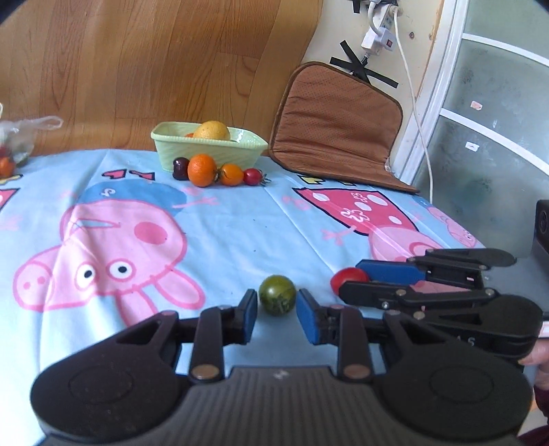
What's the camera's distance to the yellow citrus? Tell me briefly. 34.3 cm.
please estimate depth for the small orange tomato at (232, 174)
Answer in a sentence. It's about 31.3 cm away.
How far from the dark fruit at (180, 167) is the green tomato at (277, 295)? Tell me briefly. About 22.8 cm apart.
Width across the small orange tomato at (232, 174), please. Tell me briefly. roughly 3.1 cm
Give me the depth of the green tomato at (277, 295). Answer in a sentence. The depth is 15.4 cm.
